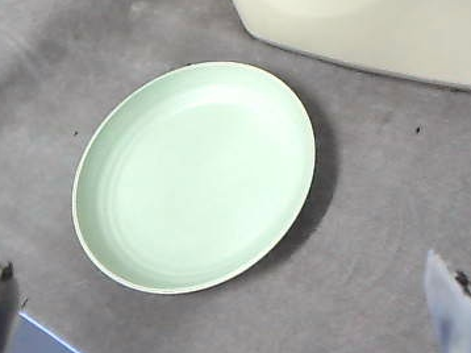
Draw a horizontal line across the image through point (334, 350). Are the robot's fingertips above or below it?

Above

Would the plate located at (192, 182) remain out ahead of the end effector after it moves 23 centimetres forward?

Yes

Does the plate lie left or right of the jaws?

Left

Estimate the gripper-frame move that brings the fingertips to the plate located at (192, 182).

Left: 2.7 centimetres, down: 11.0 centimetres and forward: 31.6 centimetres

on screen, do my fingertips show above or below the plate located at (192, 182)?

Below

